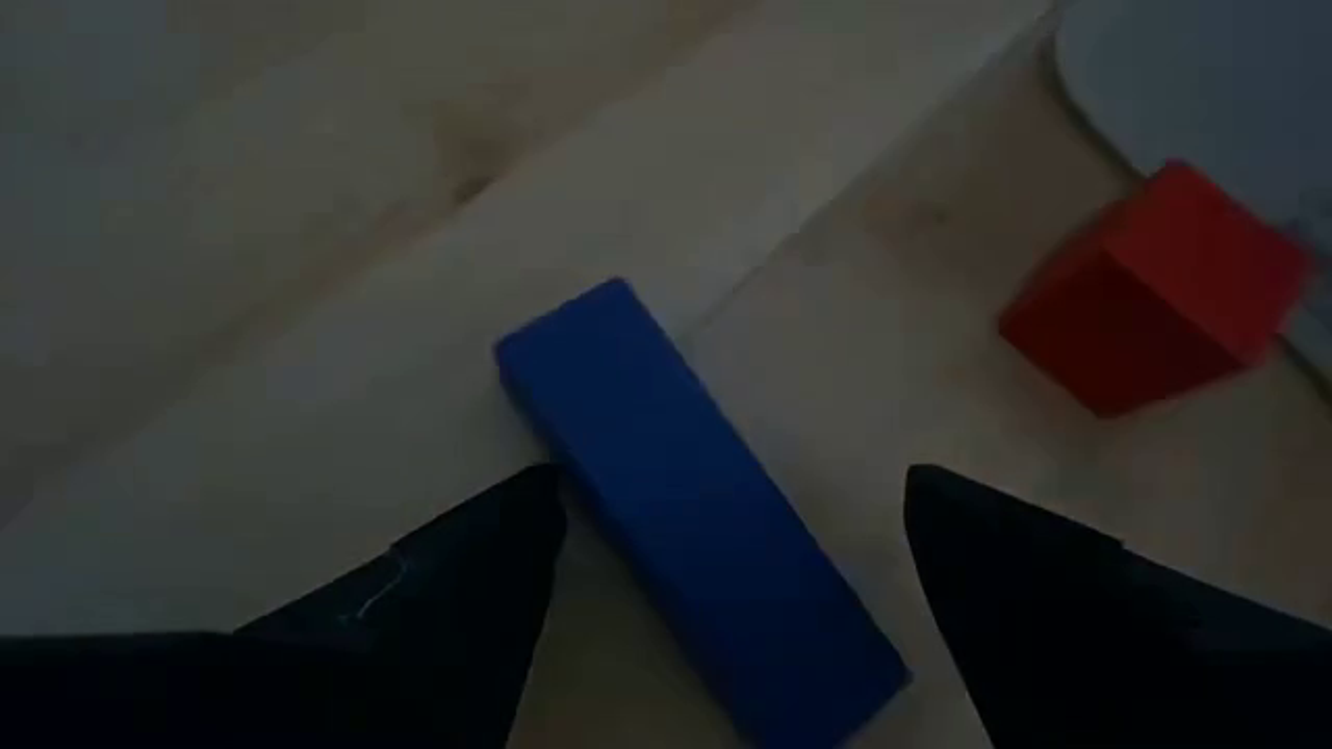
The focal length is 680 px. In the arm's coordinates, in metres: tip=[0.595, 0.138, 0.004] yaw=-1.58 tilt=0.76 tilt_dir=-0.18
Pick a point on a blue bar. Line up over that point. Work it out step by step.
Blue bar: at (700, 519)
Spot straight below the gripper: (738, 491)
Error right in the image ≈ -0.008 m
Error up in the image ≈ -0.006 m
Image right, in the arm's axes = (cos(yaw), sin(yaw)) = (cos(-1.58), sin(-1.58)) = (-0.009, -1.000)
Image up, in the arm's axes = (-sin(yaw), cos(yaw)) = (1.000, -0.009)
Move = error right × image right + error up × image up = -0.008 × (-0.009, -1.000) + (-0.006) × (1.000, -0.009) = (-0.006, 0.008) m
New position = tip + move = (0.595, 0.138) + (-0.006, 0.008) = (0.589, 0.146) m
Length of the move = √((-0.006)² + 0.008²) = 0.010 m
Lined up already (within 0.02 m)? 0.010 < 0.02, so yes
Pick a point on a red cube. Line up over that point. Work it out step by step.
Red cube: at (1158, 292)
Spot straight below the gripper: (738, 491)
Error right in the image ≈ 0.065 m
Error up in the image ≈ 0.029 m
Image right, in the arm's axes = (cos(yaw), sin(yaw)) = (cos(-1.58), sin(-1.58)) = (-0.009, -1.000)
Image up, in the arm's axes = (-sin(yaw), cos(yaw)) = (1.000, -0.009)
Move = error right × image right + error up × image up = 0.065 × (-0.009, -1.000) + 0.029 × (1.000, -0.009) = (0.028, -0.065) m
New position = tip + move = (0.595, 0.138) + (0.028, -0.065) = (0.623, 0.073) m
Length of the move = √(0.028² + (-0.065)²) = 0.071 m
Lined up already (within 0.02 m)? 0.071 ≥ 0.02, so no
